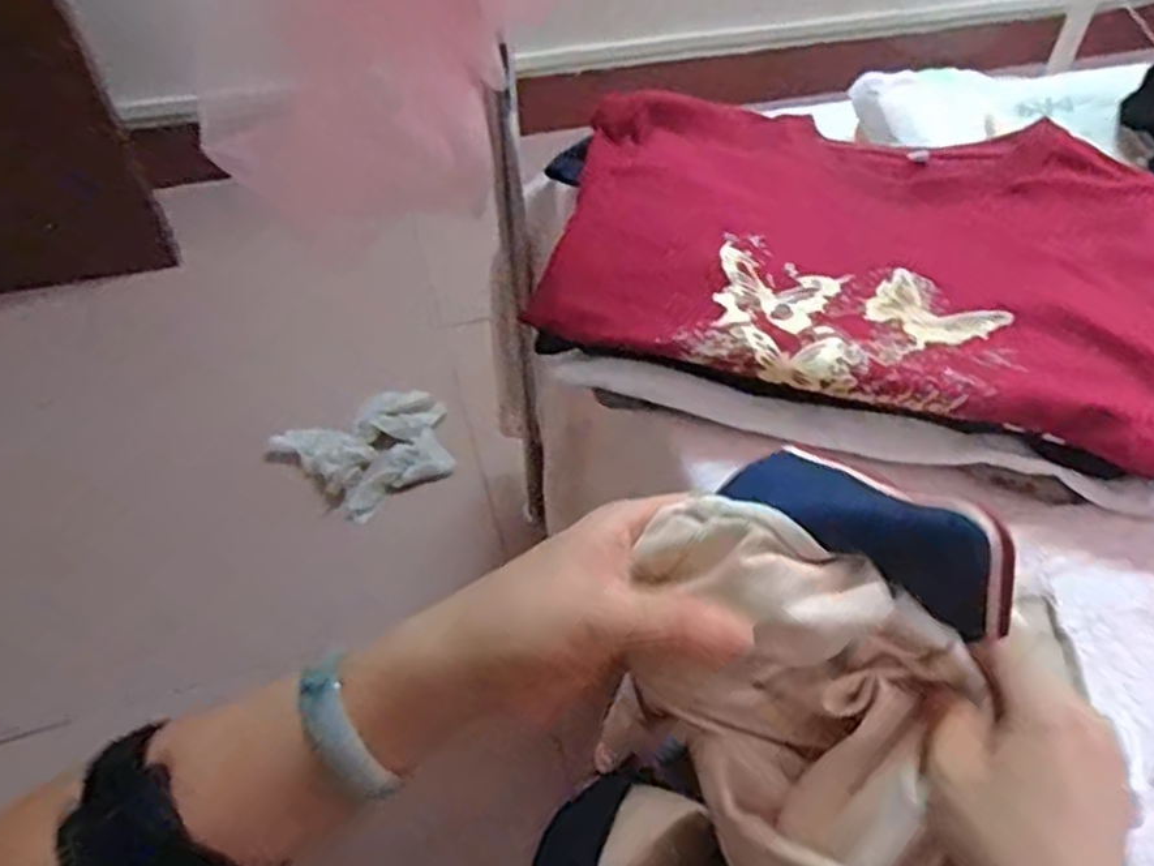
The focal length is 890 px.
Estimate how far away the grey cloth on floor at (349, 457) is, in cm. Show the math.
Edge pixels: (271, 463), (437, 398)
True size: about 23.9 cm
Apparent size = sqrt((437 - 271)^2 + (463 - 398)^2) = 178 px
Depth = focal length * true size / apparent size = 890 * 23.9 / 178 = 119.5 cm
